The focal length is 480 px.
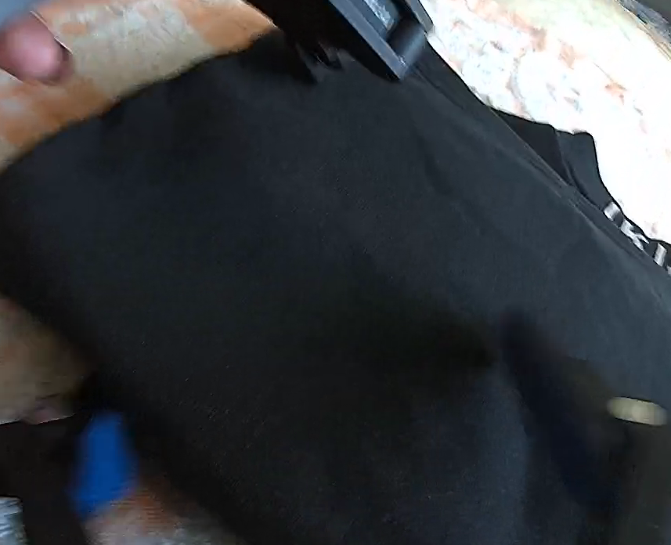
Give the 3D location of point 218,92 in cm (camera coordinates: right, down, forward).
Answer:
(-3.9, -5.7, 14.6)

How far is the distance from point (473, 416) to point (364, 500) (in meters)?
0.035

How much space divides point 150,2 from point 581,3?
956 mm

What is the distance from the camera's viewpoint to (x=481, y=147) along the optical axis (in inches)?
7.33

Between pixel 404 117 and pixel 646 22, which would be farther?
pixel 646 22

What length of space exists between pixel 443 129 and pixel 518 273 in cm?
6.7

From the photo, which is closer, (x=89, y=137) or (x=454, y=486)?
(x=454, y=486)

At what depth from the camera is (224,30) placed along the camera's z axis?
213 millimetres

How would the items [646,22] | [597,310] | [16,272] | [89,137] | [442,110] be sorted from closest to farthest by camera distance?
[16,272]
[89,137]
[597,310]
[442,110]
[646,22]

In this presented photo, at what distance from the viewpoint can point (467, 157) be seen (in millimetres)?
177

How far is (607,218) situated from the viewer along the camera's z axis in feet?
0.736

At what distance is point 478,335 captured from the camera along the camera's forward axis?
0.128 meters

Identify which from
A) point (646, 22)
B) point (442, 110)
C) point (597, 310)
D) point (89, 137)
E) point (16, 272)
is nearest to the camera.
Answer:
point (16, 272)

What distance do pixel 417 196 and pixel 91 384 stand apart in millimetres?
111

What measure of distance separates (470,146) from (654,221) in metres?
0.205

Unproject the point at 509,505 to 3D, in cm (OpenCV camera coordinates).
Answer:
(4.1, 5.8, 10.2)

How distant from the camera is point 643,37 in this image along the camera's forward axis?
0.930 metres

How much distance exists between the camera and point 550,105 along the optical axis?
325 millimetres

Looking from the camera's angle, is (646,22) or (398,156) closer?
(398,156)

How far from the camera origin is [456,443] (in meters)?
0.107

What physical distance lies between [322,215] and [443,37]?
10.39 inches

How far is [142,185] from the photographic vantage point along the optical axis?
0.383ft

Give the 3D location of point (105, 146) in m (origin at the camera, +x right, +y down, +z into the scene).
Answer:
(-0.065, -0.033, 0.121)
